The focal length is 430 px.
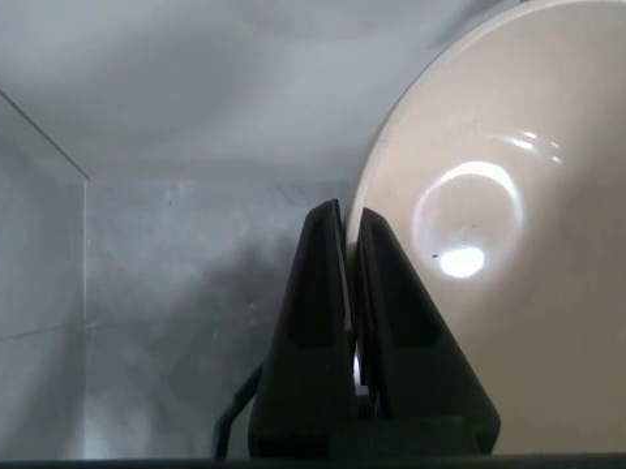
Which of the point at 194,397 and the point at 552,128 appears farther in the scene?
the point at 194,397

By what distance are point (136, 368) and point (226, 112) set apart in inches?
20.03

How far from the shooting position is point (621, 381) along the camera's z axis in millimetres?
152

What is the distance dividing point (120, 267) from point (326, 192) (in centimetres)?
38.4

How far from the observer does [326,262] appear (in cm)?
9.5

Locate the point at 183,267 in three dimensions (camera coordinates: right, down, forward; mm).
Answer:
(-224, 58, 735)

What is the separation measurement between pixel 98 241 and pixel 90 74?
0.448 m

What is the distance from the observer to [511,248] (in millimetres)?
182

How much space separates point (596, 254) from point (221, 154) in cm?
44.7

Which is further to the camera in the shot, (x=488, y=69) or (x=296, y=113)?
(x=296, y=113)

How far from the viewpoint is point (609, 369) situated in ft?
0.511

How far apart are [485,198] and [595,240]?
0.154 feet

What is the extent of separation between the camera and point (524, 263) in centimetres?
18.1

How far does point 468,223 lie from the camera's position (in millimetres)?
178

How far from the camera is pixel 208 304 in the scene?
0.746 meters

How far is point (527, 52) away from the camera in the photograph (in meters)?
0.132

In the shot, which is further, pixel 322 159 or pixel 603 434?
pixel 322 159

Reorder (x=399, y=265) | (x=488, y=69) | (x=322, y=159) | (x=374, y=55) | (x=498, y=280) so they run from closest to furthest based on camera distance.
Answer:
(x=399, y=265) < (x=488, y=69) < (x=498, y=280) < (x=374, y=55) < (x=322, y=159)

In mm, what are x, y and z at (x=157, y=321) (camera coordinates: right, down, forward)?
(-265, 148, 723)

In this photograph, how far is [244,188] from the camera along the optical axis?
2.514 ft

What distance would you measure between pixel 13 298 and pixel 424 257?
0.446m

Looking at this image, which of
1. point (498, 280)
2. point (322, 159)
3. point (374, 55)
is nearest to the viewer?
point (498, 280)

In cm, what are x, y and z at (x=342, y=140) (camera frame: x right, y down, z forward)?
(3.5, -11.3, 51.0)
